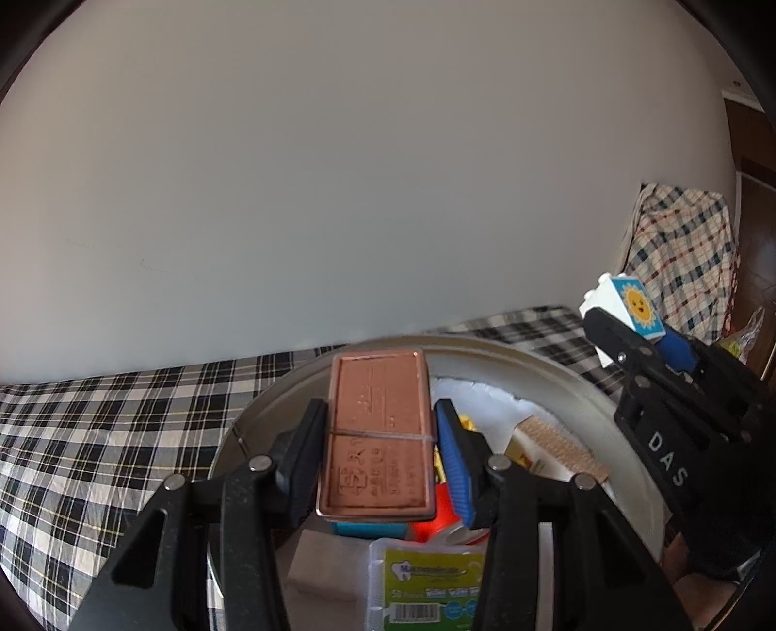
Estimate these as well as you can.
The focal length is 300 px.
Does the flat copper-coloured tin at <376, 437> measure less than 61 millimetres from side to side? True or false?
true
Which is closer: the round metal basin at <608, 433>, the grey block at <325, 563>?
the grey block
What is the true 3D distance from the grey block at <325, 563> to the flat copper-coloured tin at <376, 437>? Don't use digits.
eighty-three millimetres
